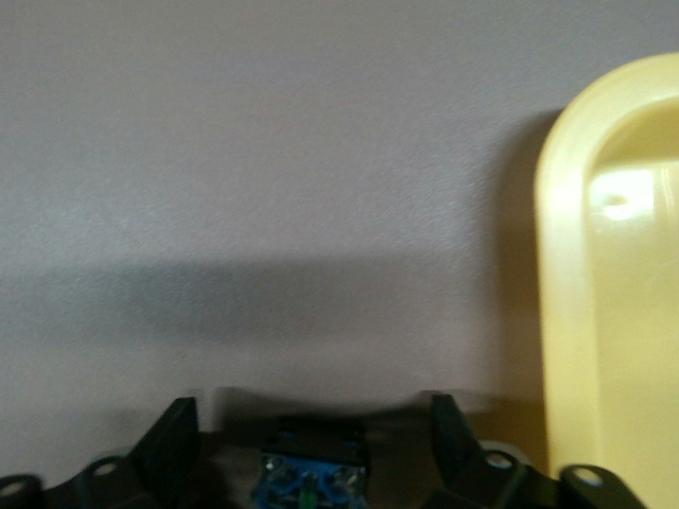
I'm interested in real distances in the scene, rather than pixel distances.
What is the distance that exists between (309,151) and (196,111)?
0.151 ft

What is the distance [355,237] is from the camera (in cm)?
14.9

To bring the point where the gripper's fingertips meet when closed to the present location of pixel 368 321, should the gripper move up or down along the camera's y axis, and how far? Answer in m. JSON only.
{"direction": "up", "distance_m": 0.036}

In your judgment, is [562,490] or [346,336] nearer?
[562,490]

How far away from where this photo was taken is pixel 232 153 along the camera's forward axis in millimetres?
153

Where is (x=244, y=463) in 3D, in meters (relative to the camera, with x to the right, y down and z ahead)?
(-0.037, 0.079, 0.155)

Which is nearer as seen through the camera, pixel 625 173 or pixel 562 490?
pixel 562 490

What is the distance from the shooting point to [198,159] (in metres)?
0.155

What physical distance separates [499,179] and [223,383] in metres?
0.125

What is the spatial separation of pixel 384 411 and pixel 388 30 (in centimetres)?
13.9

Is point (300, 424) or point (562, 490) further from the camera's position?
point (300, 424)

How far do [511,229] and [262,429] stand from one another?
0.117m

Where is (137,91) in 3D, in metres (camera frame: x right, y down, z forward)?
(-0.079, -0.063, 0.156)

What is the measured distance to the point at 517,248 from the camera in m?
0.143

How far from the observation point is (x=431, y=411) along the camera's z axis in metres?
0.147

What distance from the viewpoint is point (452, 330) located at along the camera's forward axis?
146mm

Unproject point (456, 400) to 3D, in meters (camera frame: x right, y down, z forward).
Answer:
(0.041, 0.051, 0.146)

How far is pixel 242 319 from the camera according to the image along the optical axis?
0.504 feet

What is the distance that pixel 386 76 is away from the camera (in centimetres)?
14.8

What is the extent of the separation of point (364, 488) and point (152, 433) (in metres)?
0.067

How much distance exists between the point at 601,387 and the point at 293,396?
4.28 inches

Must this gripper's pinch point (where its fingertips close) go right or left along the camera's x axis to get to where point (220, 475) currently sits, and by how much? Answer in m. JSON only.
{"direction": "left", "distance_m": 0.036}

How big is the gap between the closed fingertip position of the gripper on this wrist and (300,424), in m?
0.014

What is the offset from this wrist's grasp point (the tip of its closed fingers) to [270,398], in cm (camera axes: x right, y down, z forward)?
(-1.6, -0.7, -1.1)

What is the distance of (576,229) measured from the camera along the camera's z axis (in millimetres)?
114
